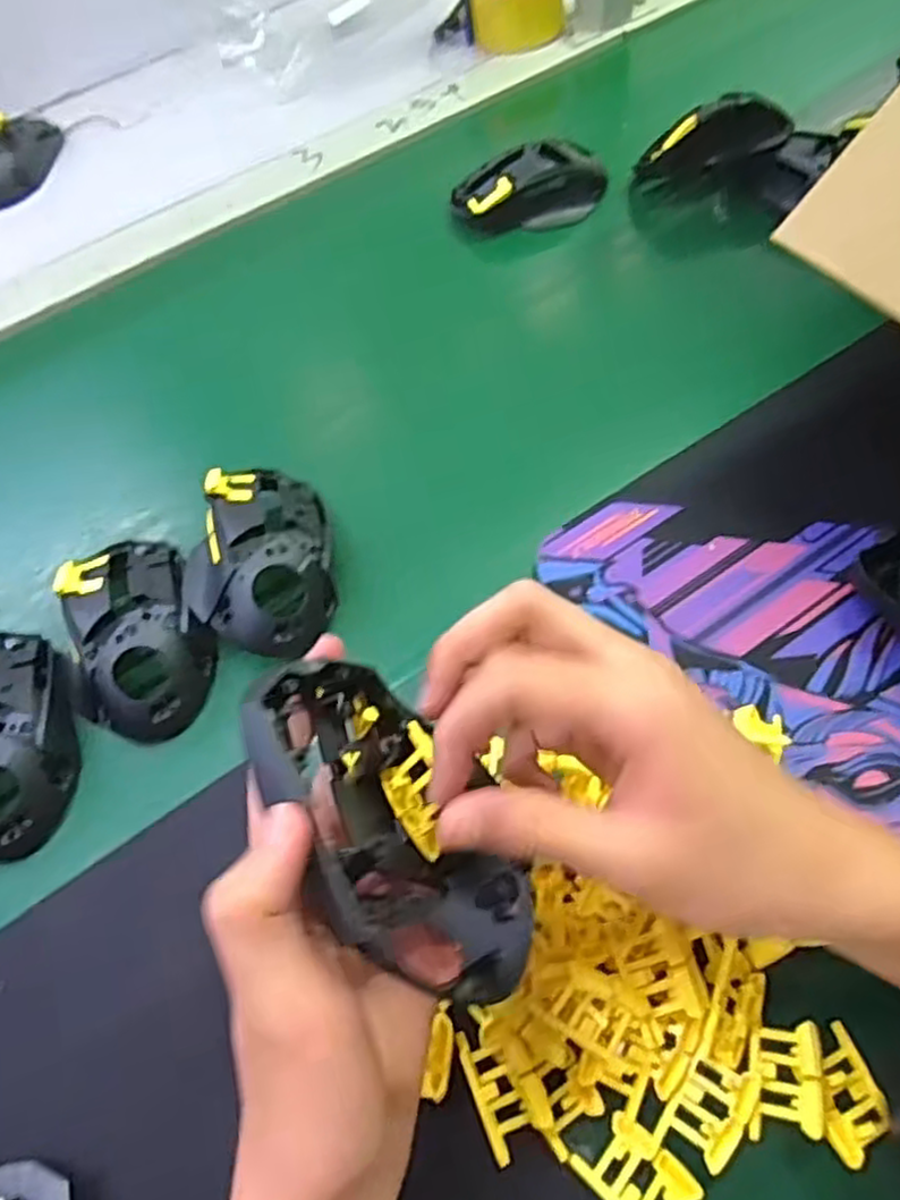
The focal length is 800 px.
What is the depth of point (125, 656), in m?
0.389
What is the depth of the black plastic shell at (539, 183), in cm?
57.5
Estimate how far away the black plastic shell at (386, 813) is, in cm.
25.4
